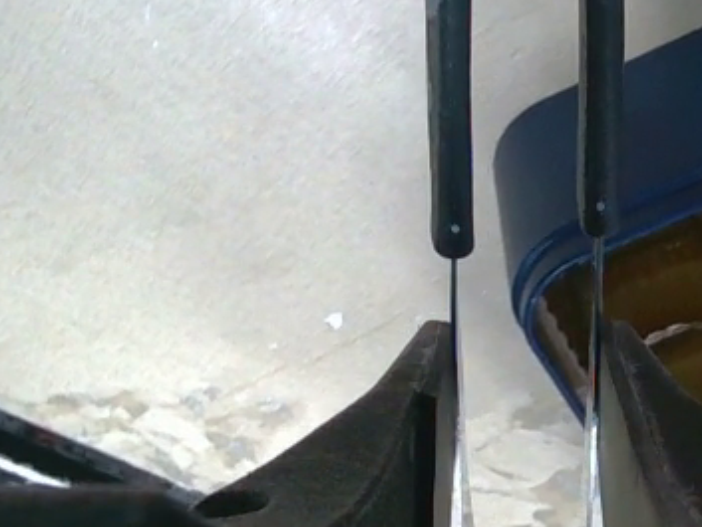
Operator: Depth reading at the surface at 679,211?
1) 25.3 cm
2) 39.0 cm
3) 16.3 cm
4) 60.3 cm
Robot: 3
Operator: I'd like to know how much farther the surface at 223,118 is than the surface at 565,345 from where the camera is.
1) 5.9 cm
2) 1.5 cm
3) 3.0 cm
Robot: 3
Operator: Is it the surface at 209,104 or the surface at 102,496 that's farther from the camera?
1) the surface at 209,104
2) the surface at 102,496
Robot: 1
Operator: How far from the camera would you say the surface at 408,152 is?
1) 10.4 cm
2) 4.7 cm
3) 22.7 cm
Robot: 3
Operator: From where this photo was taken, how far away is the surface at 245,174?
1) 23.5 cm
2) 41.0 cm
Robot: 1
